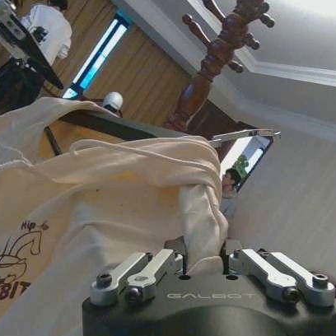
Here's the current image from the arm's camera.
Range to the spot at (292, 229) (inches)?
Close to 153.8in.

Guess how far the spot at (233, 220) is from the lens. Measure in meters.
Looks like 4.618m.

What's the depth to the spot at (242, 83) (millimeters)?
Depth: 4917mm.

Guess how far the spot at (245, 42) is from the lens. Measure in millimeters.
Approximately 1024mm.

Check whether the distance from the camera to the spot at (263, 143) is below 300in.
yes

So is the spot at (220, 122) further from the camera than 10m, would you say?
no

